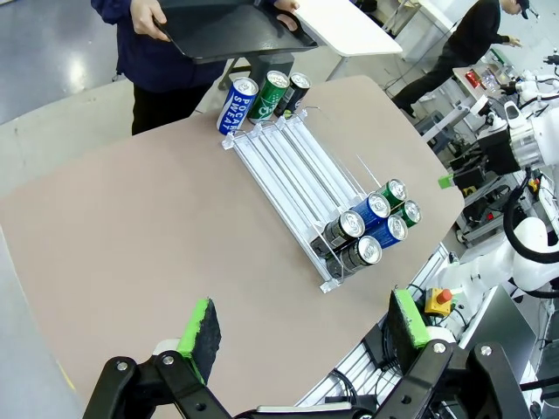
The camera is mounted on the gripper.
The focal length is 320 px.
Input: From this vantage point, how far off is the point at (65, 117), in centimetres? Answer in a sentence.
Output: The estimated depth of the point at (65, 117) from the camera is 143.1 cm.
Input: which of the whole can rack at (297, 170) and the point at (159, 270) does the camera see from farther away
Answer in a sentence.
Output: Of the whole can rack at (297, 170) and the point at (159, 270), the one with the larger depth is the whole can rack at (297, 170).
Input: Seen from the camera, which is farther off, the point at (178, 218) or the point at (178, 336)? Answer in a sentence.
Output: Looking at the point at (178, 218) and the point at (178, 336), the one further back is the point at (178, 218).
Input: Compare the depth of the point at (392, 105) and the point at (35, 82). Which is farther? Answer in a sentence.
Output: Of the point at (392, 105) and the point at (35, 82), the more distant from the viewpoint is the point at (35, 82).
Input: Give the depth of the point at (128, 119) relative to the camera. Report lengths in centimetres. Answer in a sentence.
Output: The z-distance from the camera to the point at (128, 119) is 160.3 cm.
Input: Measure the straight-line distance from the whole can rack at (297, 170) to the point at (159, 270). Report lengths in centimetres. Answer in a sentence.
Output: As the crow flies, the whole can rack at (297, 170) to the point at (159, 270) is 37.0 cm.
